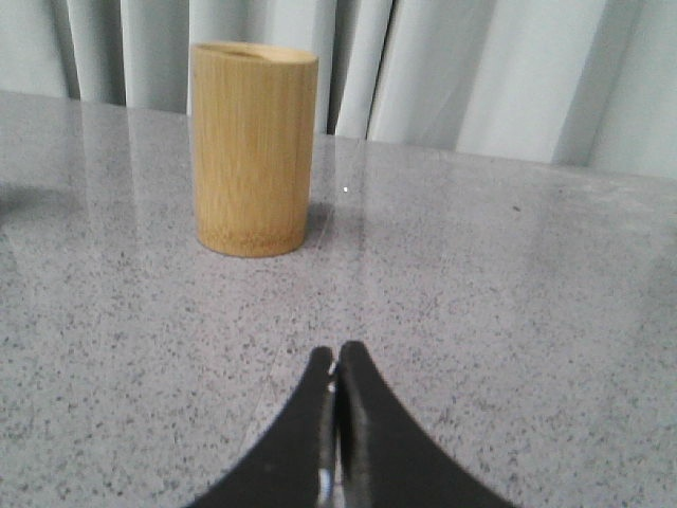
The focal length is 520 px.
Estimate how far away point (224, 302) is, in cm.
29.8
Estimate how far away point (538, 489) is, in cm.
20.3
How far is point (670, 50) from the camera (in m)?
0.604
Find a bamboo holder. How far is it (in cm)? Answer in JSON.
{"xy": [252, 89], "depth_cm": 29.6}
